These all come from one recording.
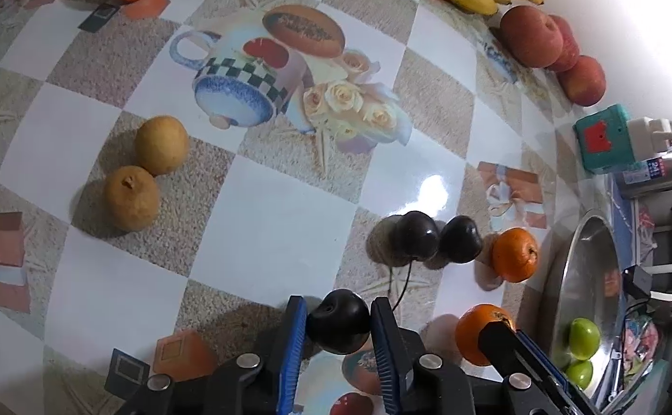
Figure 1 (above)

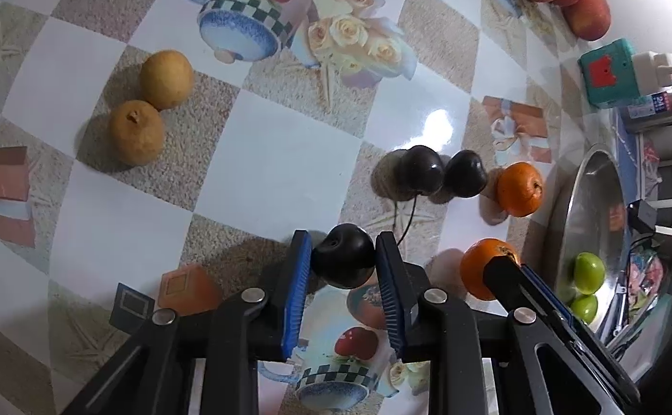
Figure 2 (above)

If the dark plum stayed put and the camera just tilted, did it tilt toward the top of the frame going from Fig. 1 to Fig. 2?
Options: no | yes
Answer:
no
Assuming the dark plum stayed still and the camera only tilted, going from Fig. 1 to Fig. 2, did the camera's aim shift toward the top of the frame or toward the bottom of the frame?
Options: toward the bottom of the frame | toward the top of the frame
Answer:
toward the bottom of the frame
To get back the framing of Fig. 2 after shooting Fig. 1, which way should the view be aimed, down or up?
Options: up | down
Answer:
down
